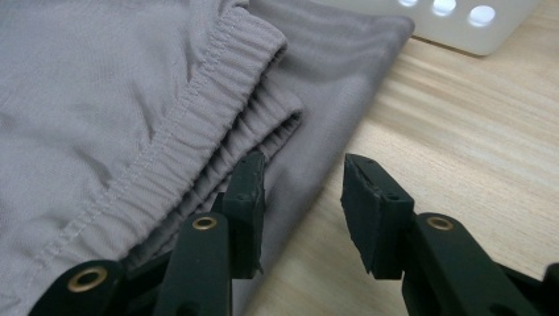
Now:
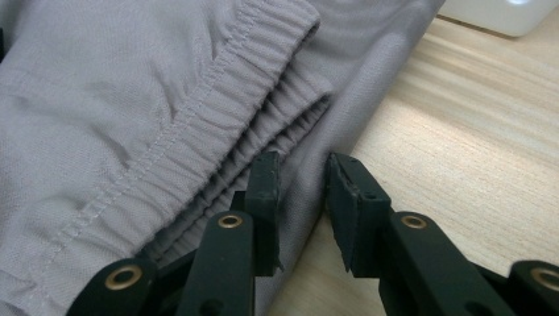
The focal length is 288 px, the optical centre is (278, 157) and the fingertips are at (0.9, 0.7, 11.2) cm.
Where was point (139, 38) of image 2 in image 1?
[122, 60]
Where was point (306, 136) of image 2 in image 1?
[278, 151]
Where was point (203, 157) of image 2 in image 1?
[177, 176]
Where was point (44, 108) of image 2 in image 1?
[28, 130]
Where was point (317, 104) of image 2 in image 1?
[288, 121]
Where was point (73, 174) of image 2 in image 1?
[58, 195]
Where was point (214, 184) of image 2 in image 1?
[189, 201]
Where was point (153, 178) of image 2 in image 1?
[130, 197]
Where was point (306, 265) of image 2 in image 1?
[285, 269]
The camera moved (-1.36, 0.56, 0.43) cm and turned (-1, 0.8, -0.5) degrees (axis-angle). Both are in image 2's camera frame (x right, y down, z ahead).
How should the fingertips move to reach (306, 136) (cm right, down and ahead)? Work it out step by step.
Same point in image 1: (278, 151)
Lens distortion: small
Without the rotation = (278, 151) rotated by (1, -0.8, 0.5) degrees = (274, 146)
Parallax in x = 274 − 306 = -32 px
Pixels from centre = 274 − 278 = -4 px
Depth = (focal length × move right − pixels from centre × move ahead) ÷ parallax = (288 × (-1.36) − (-4) × 0.43) ÷ (-32) = (-391.68 − (-1.72)) ÷ (-32) = -389.96 ÷ (-32) = 12.2 cm
Right of the camera = (x − centre x) × depth ÷ focal length = (306 − 278) × 12.2 ÷ 288 = 1.2 cm
Down from the camera = (y − centre y) × depth ÷ focal length = (136 − 157) × 12.2 ÷ 288 = -0.9 cm
From the fingertips = (right, down, depth) − fingertips = (1.2, -0.9, 12.2) − (0.9, 0.7, 11.2) = (0.3, -1.6, 1.0) cm
If I closed now, would that point be between the fingertips? maybe
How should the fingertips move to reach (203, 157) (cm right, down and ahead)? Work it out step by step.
Same point in image 1: (177, 176)
Lens distortion: small
Without the rotation = (177, 176) rotated by (1, -0.8, 0.5) degrees = (172, 170)
Parallax in x = 172 − 203 = -31 px
Pixels from centre = 172 − 278 = -106 px
Depth = (focal length × move right − pixels from centre × move ahead) ÷ parallax = (288 × (-1.36) − (-106) × 0.43) ÷ (-31) = (-391.68 − (-45.58)) ÷ (-31) = -346.1 ÷ (-31) = 11.2 cm
Right of the camera = (x − centre x) × depth ÷ focal length = (203 − 278) × 11.2 ÷ 288 = -2.9 cm
Down from the camera = (y − centre y) × depth ÷ focal length = (157 − 157) × 11.2 ÷ 288 = 0.0 cm
From the fingertips = (right, down, depth) − fingertips = (-2.9, 0.0, 11.2) − (0.9, 0.7, 11.2) = (-3.8, -0.7, 0.0) cm
If I closed now, would that point be between the fingertips? maybe
